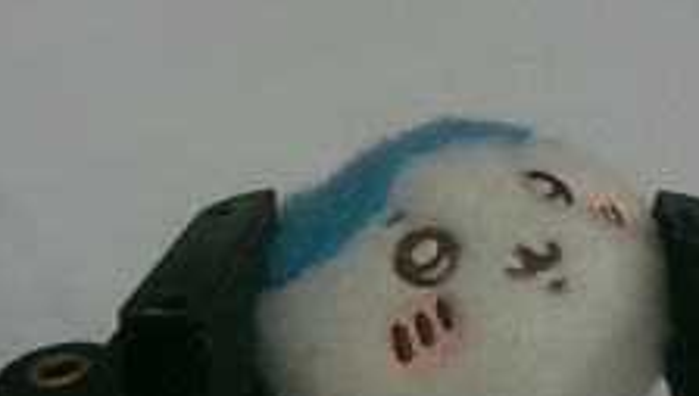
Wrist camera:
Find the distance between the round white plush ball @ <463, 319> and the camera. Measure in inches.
2.8 inches
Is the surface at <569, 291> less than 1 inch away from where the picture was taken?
no
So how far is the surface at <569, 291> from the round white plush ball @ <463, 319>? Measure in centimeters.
1.3 centimeters
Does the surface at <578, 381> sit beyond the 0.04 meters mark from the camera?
yes
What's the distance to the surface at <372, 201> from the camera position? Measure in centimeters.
8.0 centimeters
